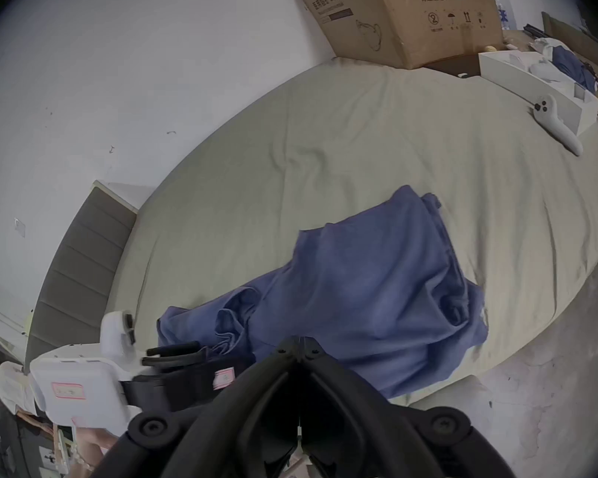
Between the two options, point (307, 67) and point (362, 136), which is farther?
point (307, 67)

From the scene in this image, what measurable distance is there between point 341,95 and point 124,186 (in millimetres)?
1332

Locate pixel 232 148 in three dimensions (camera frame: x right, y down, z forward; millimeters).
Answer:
(-213, -293, 625)

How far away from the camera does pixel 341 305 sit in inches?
7.48

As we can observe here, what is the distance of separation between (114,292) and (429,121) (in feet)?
3.836

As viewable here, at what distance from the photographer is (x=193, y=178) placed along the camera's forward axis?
27.19 inches

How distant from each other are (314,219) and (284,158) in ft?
0.637

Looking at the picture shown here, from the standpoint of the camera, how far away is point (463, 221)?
185 millimetres

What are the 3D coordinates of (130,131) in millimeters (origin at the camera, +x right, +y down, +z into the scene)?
(-910, -600, 813)

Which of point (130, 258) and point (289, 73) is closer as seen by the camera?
point (130, 258)

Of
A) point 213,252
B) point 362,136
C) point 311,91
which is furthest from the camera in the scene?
point 311,91

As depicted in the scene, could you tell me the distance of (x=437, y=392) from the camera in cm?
12.7

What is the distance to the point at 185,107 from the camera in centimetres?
84.2

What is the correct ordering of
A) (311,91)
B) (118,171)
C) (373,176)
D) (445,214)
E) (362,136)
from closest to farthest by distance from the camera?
(445,214)
(373,176)
(362,136)
(311,91)
(118,171)

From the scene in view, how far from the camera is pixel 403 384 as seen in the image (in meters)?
0.140

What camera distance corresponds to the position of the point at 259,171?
1.436 ft

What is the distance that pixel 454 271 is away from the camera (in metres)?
0.150

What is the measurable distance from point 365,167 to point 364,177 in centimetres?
2.1

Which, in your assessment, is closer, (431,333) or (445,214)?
(431,333)

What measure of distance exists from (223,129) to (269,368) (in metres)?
1.028

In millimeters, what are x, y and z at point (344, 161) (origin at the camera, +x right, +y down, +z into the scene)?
(72, -125, 323)

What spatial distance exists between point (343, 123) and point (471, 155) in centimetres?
25.5

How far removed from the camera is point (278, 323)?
0.714 feet
